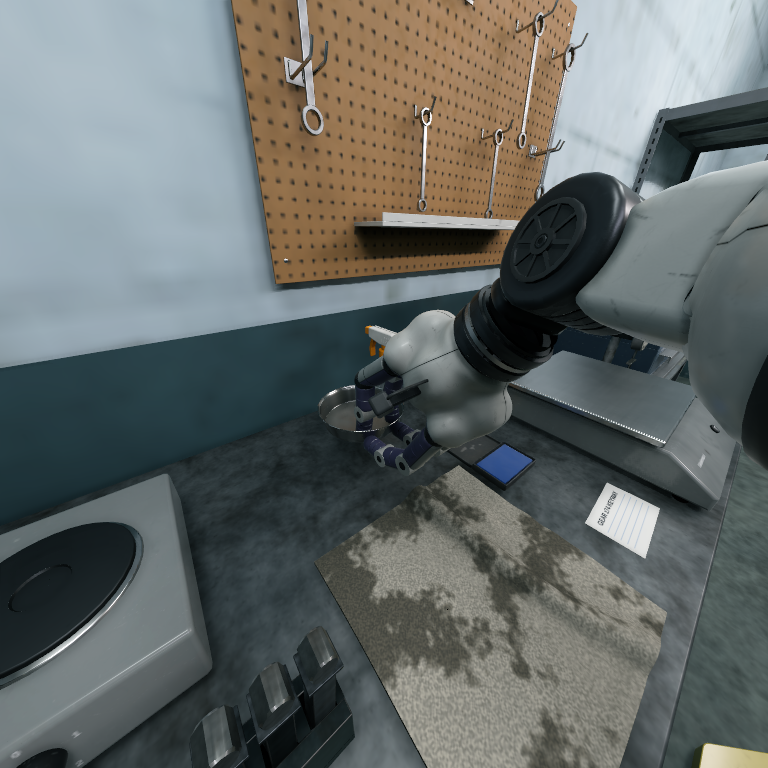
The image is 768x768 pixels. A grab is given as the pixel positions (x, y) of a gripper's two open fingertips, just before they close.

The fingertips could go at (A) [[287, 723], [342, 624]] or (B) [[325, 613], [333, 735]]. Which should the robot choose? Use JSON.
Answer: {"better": "B", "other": "blocked"}

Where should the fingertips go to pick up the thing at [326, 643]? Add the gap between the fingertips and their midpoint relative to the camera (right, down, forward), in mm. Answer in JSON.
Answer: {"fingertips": [[293, 635], [347, 706]], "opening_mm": 63, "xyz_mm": [-50, 217, 219]}

